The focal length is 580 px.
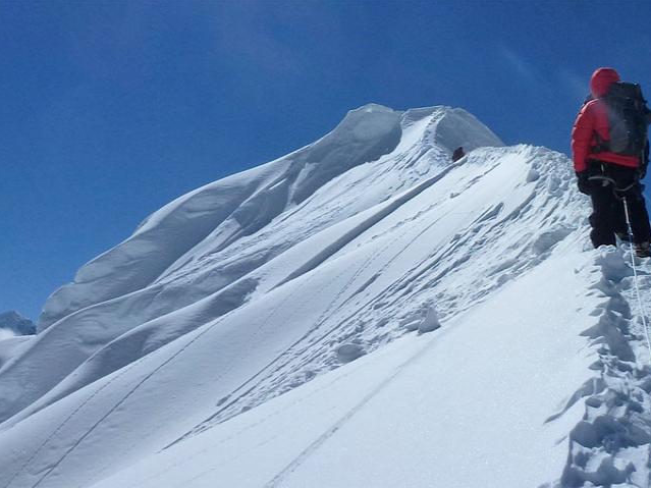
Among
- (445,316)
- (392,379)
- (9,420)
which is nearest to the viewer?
(392,379)

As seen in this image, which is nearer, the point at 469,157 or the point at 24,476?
the point at 24,476

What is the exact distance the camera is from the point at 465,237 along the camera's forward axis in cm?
1371

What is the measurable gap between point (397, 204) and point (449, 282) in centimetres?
1399

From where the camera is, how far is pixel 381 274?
581 inches

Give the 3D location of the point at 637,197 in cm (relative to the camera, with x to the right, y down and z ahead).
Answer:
(340, -51, 604)

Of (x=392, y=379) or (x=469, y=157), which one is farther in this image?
(x=469, y=157)

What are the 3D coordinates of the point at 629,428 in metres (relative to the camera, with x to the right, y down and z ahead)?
(1.70, 1.04, 3.11)

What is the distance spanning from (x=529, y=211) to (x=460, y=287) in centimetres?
303

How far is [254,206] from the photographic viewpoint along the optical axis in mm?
45947

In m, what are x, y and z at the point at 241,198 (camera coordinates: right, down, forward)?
(-6.74, -3.77, 48.76)

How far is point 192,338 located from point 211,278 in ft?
45.7

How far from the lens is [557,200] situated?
10.7 meters

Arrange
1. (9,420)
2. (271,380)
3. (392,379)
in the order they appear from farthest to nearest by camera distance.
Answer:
1. (9,420)
2. (271,380)
3. (392,379)

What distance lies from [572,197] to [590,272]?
4.92m

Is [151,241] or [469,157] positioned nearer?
[469,157]

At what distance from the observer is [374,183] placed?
122 ft

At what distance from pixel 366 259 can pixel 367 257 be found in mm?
196

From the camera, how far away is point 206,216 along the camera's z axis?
48115mm

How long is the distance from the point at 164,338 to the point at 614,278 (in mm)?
16128

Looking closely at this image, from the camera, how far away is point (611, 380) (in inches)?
137

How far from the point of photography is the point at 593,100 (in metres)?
5.93

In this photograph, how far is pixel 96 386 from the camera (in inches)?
594
